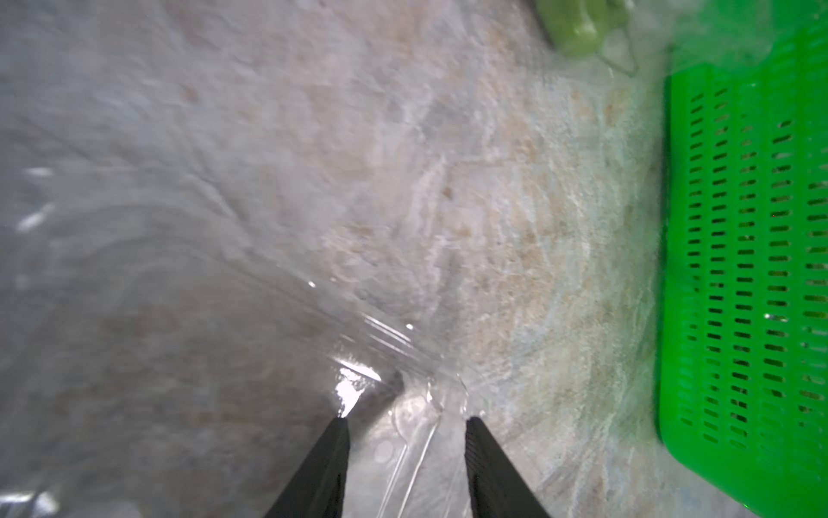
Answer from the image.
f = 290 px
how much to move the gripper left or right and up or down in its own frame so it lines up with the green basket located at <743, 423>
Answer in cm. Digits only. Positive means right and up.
(19.1, -6.2)

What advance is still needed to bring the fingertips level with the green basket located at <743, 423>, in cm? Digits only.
4.6

